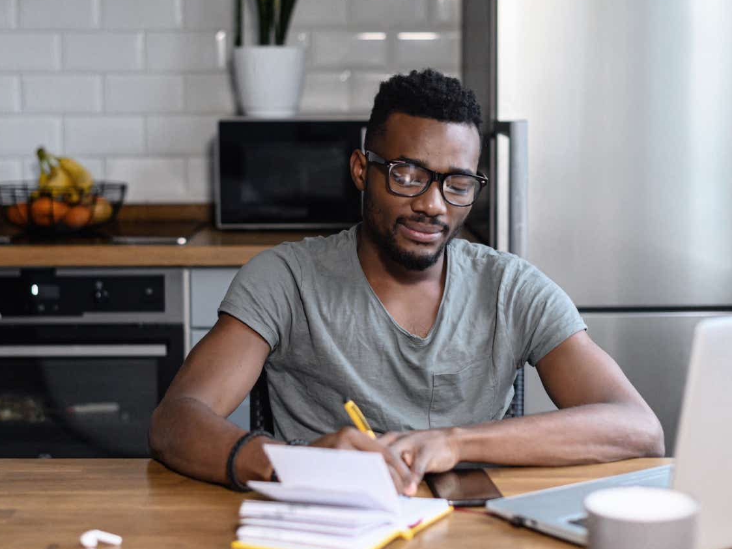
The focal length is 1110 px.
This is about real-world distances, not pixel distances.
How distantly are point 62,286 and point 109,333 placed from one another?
0.52 feet

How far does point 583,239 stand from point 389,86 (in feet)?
3.27

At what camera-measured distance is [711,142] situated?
8.78 ft

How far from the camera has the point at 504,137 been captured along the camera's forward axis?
2.55 meters

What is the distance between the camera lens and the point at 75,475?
1374mm

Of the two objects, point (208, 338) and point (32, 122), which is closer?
point (208, 338)

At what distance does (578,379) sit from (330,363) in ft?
1.26

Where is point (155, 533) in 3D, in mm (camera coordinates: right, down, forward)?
(-218, 269, 1153)

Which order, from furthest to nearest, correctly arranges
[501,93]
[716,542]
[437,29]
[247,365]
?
[437,29]
[501,93]
[247,365]
[716,542]

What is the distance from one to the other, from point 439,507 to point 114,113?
241 centimetres

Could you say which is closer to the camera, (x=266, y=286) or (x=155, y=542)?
(x=155, y=542)

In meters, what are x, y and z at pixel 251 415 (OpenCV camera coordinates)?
(-0.19, 0.23, 1.81)

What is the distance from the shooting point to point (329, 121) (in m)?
2.93

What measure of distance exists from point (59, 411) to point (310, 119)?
0.99 m

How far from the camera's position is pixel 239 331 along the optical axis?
173 centimetres

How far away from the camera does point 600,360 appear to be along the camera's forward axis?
1.71 meters

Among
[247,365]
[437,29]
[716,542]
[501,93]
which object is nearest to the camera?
[716,542]

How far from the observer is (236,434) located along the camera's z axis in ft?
4.56

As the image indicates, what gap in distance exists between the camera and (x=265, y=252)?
184 centimetres

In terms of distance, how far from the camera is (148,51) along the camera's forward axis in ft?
10.9

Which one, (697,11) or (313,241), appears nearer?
(313,241)

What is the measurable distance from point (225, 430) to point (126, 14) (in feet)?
7.22

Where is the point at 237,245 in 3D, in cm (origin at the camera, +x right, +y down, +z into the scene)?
(-31, -7, 268)
